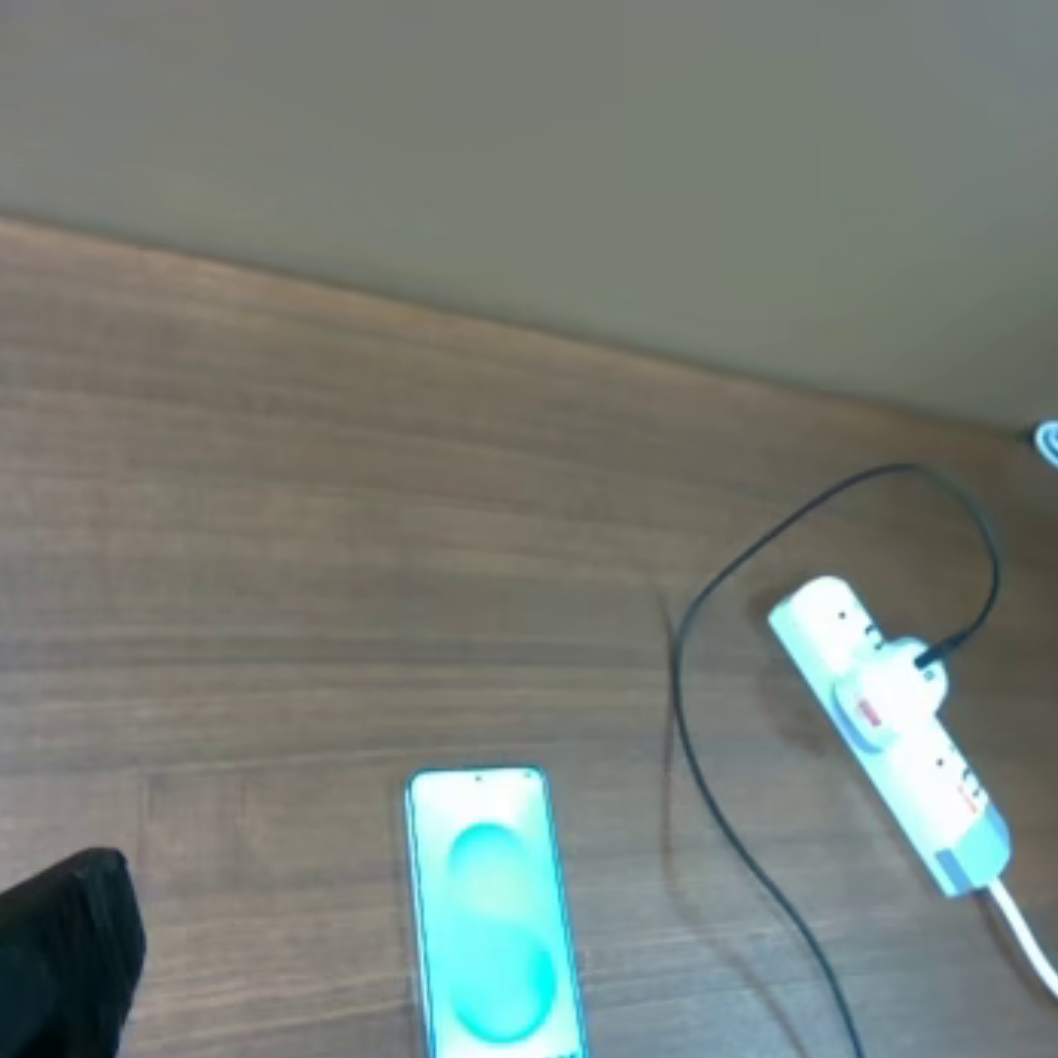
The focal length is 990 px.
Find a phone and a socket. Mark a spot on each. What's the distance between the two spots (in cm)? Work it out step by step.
Phone: pixel (489, 974), depth ≈ 43.1 cm
Socket: pixel (888, 733), depth ≈ 57.2 cm
Difference across the image ≈ 22.7 cm
Depth difference = 57.2 − 43.1 = 14.1 cm
Straight-line distance = √(difference across the image² + depth difference²) = √(22.7² + 14.1²) = 26.7 cm
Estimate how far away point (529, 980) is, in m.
0.44
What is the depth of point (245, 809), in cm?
41.9
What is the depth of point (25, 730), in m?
0.39
